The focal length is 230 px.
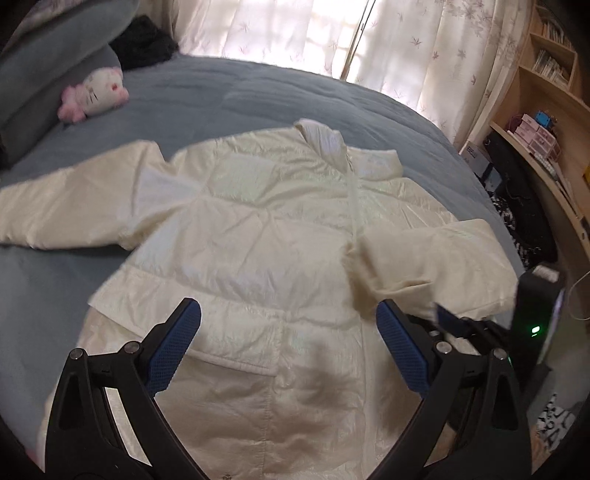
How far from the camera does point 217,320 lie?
18.7 centimetres

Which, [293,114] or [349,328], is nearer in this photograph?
[349,328]

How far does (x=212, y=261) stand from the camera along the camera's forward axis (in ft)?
0.727

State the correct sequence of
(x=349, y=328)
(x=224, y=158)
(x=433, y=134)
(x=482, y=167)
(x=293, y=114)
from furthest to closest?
(x=482, y=167) → (x=433, y=134) → (x=293, y=114) → (x=224, y=158) → (x=349, y=328)

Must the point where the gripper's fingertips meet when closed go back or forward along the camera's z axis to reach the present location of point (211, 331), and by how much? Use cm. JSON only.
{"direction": "forward", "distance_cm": 4.9}

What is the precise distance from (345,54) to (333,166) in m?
1.225

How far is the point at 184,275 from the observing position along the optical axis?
0.202 metres

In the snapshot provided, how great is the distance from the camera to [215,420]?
0.435 ft

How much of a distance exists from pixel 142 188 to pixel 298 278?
8.90 inches

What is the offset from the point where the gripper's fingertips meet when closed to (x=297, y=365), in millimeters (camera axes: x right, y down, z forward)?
(5, 78, 48)

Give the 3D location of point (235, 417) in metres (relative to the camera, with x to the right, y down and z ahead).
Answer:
(-0.046, 0.146, 0.138)

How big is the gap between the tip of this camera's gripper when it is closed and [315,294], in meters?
0.099

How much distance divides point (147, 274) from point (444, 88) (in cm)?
175.5

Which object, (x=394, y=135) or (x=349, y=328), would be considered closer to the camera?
(x=349, y=328)

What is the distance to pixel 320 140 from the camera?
0.401m

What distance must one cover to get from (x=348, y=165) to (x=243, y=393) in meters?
0.407

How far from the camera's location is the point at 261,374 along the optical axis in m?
0.167

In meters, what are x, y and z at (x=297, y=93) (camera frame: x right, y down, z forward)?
(0.021, -0.505, 0.696)

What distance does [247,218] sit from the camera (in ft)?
0.888

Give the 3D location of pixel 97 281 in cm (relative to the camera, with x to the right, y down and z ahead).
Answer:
(-23.2, 5.4, 19.5)

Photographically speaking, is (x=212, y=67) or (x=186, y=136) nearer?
(x=186, y=136)

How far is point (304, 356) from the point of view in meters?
0.185

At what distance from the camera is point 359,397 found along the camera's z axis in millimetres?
166

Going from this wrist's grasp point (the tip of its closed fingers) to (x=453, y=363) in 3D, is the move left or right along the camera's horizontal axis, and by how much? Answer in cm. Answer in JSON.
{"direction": "right", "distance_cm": 5.6}

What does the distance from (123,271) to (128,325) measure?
5.8cm

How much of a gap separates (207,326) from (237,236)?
0.342ft

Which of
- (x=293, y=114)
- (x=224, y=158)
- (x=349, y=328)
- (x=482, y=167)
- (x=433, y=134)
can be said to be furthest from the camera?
(x=482, y=167)
